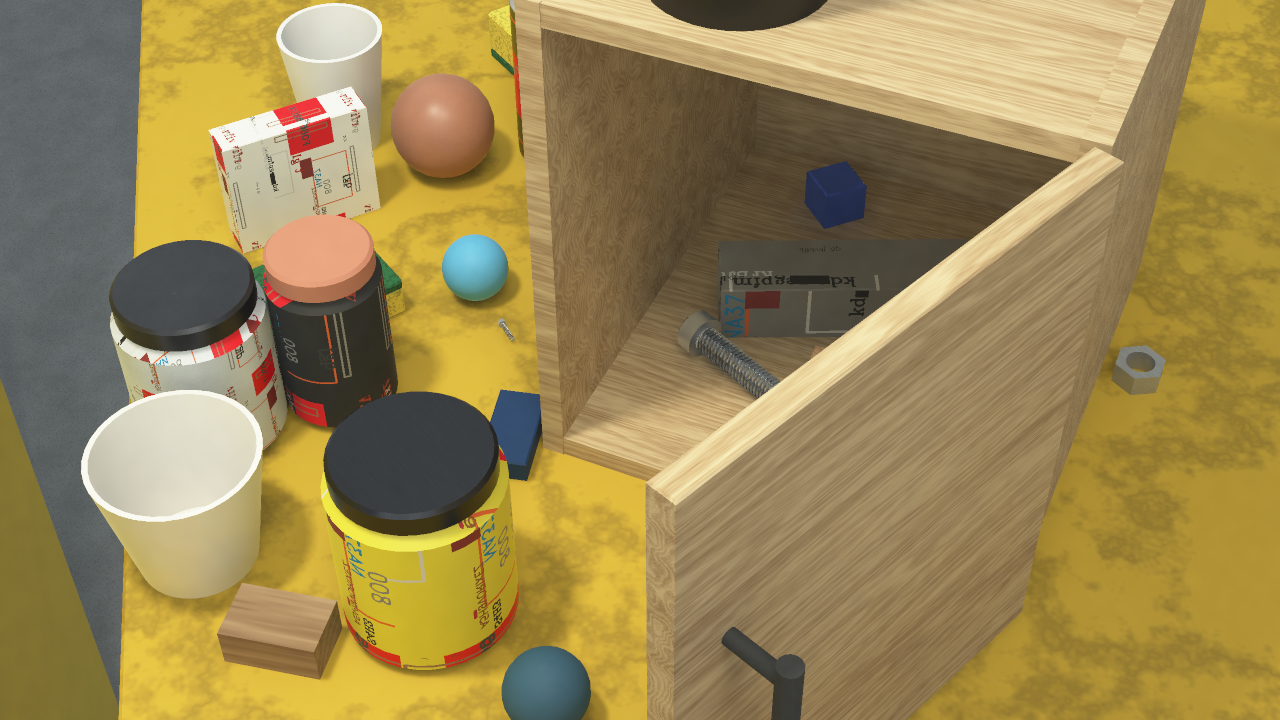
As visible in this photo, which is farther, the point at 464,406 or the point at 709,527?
the point at 464,406

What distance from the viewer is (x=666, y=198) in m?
1.039

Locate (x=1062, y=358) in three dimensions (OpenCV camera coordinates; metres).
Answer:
(0.182, -0.001, 0.775)

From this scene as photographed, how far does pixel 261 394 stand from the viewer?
0.974 metres

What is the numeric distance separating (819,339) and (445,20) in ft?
1.404

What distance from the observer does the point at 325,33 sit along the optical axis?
1181 millimetres

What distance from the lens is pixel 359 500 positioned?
0.822 m

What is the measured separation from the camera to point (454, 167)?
1.147m

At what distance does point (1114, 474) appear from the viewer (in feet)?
3.238

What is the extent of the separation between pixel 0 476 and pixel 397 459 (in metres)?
0.852

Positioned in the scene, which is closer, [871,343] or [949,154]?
[871,343]

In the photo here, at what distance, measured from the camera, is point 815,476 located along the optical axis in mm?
654

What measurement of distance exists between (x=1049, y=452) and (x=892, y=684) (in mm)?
129

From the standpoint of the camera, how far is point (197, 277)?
948 millimetres

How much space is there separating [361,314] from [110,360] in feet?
4.994

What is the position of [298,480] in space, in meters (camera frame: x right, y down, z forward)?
(-0.187, 0.066, 0.988)

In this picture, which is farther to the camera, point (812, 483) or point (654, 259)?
point (654, 259)
